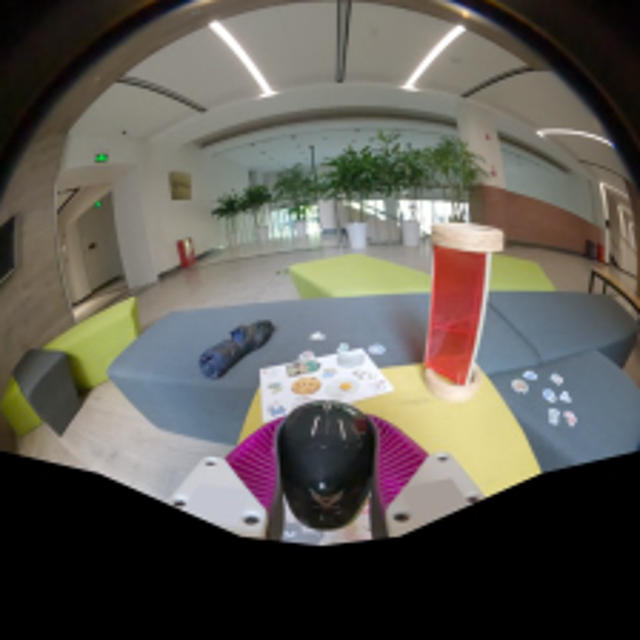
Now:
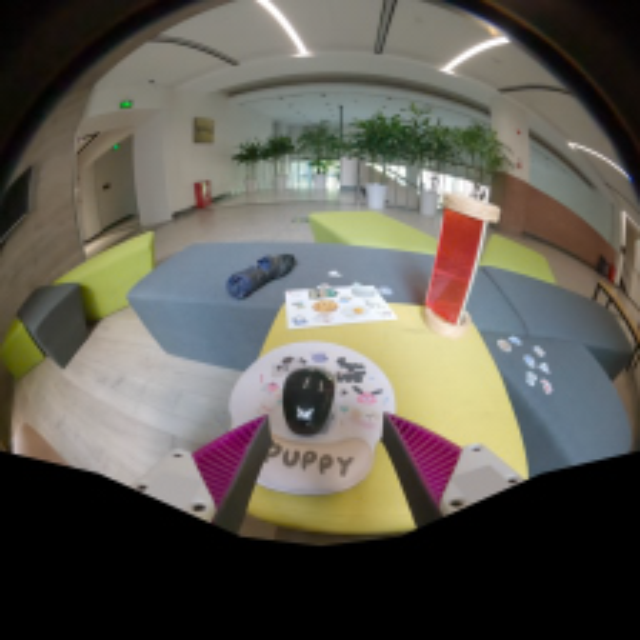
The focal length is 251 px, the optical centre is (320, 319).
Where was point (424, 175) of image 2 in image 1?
[402, 205]
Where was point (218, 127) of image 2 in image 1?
[195, 181]
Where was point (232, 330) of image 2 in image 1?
[214, 409]
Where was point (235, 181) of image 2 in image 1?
[217, 236]
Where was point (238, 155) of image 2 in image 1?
[217, 209]
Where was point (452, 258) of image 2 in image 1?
[452, 304]
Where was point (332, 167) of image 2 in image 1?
[311, 211]
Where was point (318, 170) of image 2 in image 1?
[297, 216]
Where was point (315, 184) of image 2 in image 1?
[297, 231]
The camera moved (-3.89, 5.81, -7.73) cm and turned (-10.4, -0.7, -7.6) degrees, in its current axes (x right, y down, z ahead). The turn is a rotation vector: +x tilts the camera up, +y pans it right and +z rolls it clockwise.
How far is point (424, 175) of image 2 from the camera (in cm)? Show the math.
In image 1: (402, 205)
Lens distortion: too large to triangulate
Estimated depth ~ 387.4 cm
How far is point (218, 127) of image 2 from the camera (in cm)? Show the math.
In image 1: (195, 181)
Lens distortion: too large to triangulate
Estimated depth ~ 414.5 cm
